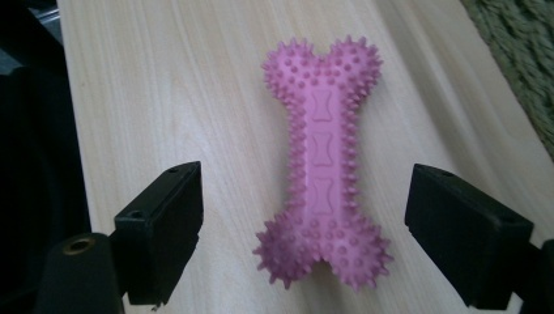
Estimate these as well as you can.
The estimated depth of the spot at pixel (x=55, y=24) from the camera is 104.9 cm.
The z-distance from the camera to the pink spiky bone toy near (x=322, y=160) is 12.5 cm.
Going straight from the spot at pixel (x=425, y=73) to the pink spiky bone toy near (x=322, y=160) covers 8.3 cm.
